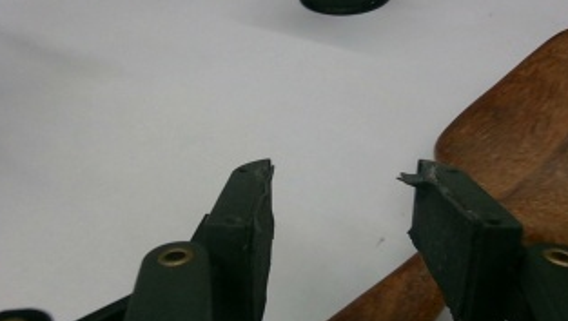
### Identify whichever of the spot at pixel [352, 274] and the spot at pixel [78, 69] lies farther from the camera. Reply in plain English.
Measured from the camera, the farther of the spot at pixel [352, 274] and the spot at pixel [78, 69] is the spot at pixel [78, 69].

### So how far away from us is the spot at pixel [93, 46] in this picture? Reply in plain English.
From where the picture was taken, the spot at pixel [93, 46] is about 34 cm away.

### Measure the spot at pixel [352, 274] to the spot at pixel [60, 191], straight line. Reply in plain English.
The estimated distance from the spot at pixel [60, 191] to the spot at pixel [352, 274] is 16 cm.

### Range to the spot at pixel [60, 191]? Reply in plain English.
The spot at pixel [60, 191] is at a depth of 22 cm.

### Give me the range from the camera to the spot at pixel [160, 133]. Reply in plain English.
The spot at pixel [160, 133] sits 25 cm from the camera.

